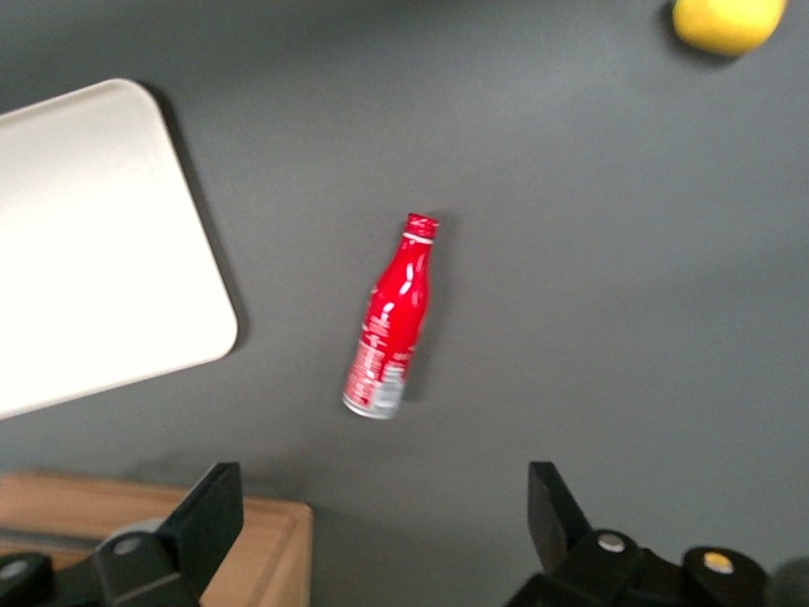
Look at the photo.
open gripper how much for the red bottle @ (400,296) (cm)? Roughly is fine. Around 5 centimetres across.
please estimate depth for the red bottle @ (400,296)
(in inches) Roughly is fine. About 16 inches.
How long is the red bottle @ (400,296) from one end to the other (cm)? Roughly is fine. close to 18 centimetres
